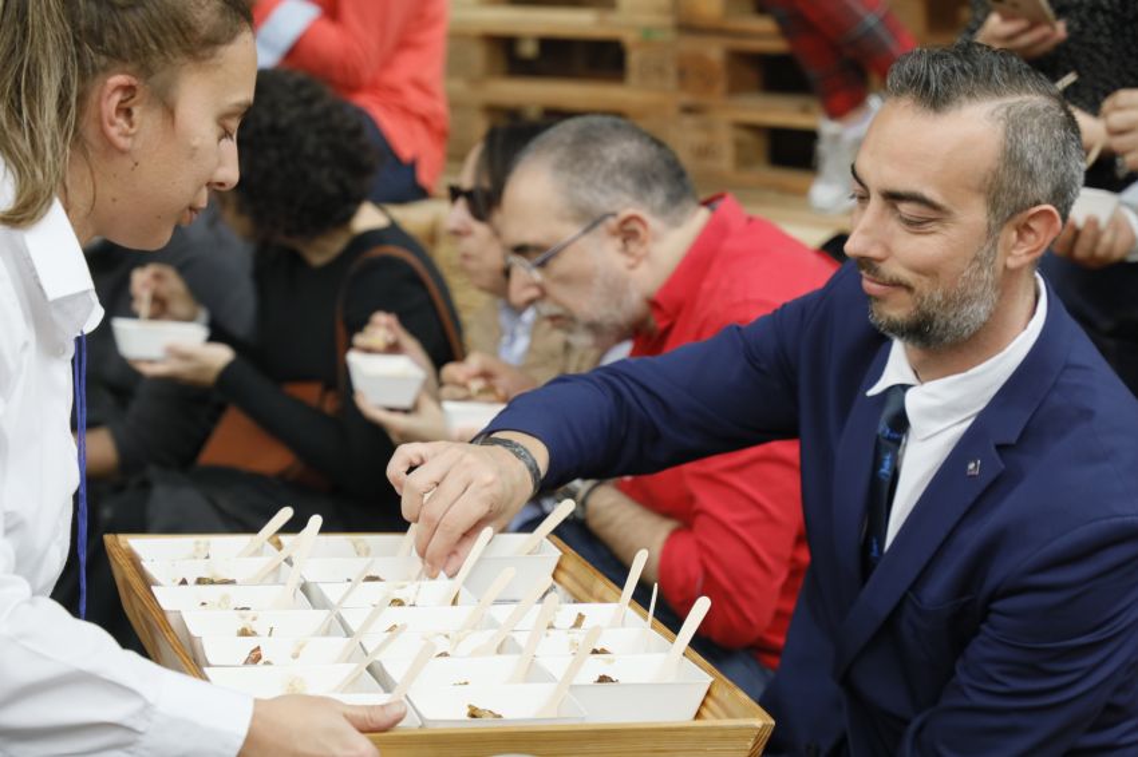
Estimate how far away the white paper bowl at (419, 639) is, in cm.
208.2
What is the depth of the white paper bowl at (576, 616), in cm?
216.1
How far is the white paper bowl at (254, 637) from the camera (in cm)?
208.9
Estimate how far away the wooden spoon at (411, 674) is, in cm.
199.1
